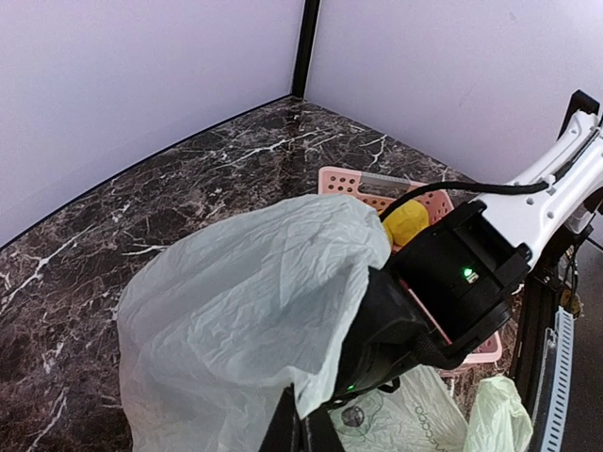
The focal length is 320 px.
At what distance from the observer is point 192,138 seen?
640 millimetres

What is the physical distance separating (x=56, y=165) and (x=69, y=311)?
0.837 ft

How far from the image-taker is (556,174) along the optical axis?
0.612ft

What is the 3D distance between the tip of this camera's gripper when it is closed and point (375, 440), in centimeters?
24.7

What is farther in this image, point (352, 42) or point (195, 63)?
point (352, 42)

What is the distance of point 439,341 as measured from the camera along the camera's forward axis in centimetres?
17.0

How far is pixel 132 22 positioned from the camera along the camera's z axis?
41.4 centimetres

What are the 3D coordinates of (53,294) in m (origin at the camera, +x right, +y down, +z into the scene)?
(-0.321, 0.090, 0.343)

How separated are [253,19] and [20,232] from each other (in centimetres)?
65.0

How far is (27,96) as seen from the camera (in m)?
0.334

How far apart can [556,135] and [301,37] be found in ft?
2.339

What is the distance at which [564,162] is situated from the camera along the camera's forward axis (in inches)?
7.38

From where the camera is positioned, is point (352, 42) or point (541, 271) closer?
point (541, 271)

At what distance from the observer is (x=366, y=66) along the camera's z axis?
0.776 meters

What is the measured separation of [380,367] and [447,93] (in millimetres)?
745

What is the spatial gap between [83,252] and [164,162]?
24.2cm

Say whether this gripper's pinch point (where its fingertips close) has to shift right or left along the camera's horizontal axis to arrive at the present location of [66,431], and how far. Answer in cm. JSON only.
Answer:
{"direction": "left", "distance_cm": 24.1}

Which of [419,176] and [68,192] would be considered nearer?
[68,192]

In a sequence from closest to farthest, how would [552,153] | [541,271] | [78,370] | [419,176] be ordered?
1. [552,153]
2. [78,370]
3. [541,271]
4. [419,176]

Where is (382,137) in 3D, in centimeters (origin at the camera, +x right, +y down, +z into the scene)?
(21.8, -21.9, 75.6)

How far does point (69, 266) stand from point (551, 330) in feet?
2.454

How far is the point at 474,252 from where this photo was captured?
18.1 centimetres

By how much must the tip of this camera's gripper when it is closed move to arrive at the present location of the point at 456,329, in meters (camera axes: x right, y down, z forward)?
(0.095, 0.007, 0.078)

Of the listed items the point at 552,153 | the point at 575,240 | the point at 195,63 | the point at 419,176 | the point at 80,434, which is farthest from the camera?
the point at 419,176

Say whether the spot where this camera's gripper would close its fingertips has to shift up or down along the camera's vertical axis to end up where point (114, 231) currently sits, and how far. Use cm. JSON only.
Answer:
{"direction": "up", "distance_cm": 4.8}

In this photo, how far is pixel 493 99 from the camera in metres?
0.621

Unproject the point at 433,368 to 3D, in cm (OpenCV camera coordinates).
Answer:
(15.0, 15.2, 30.2)
